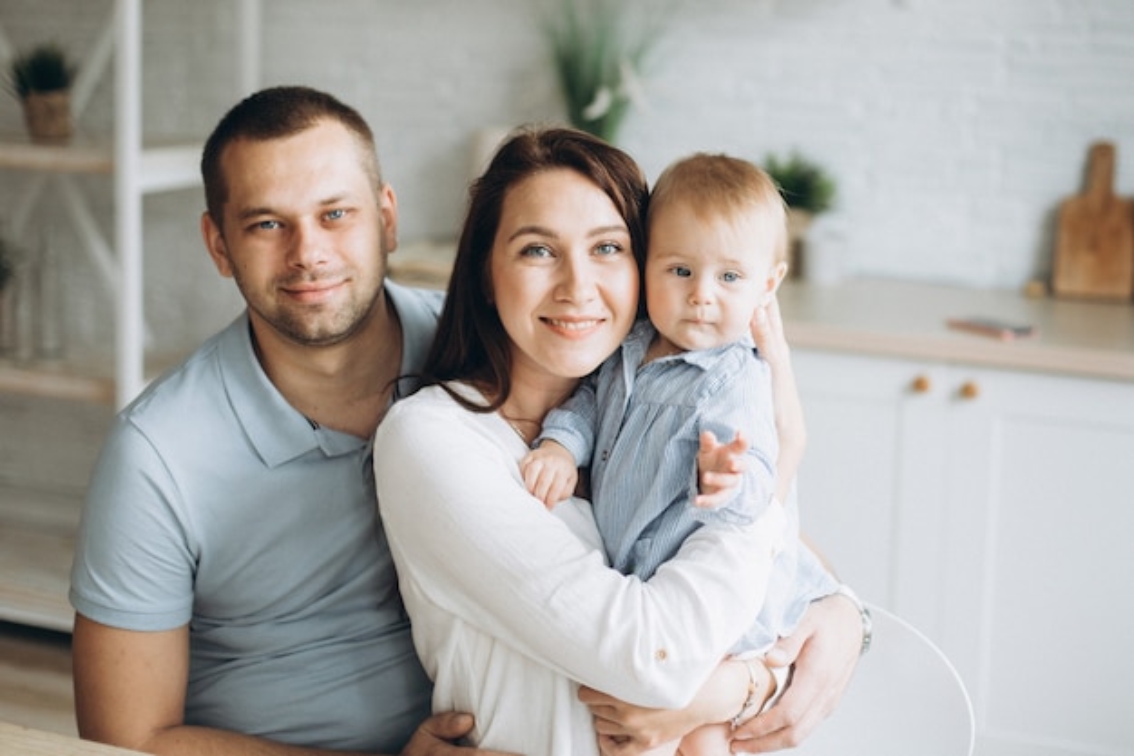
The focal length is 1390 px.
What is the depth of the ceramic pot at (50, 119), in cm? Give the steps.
Endpoints: (48, 91), (48, 143)
Actual size: about 13.8 cm
Apparent size = 143 - 91 = 52 px
Distance from the camera = focal length * actual size / apparent size = 1390 * 13.8 / 52 = 368.9 cm
